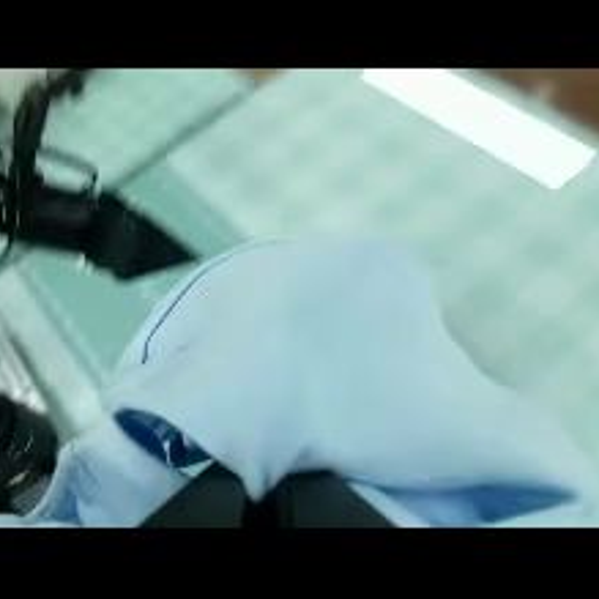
front-most of the spot at (143, 304), the spot at (127, 149):
the spot at (143, 304)
the spot at (444, 149) to the spot at (480, 140) dist:
0.040 m
distance from the spot at (244, 195) to the spot at (143, 304):
0.191 m
lens-to-spot at (444, 149) distance:
0.765 m
the spot at (80, 340) z distance from camera:
0.765 m
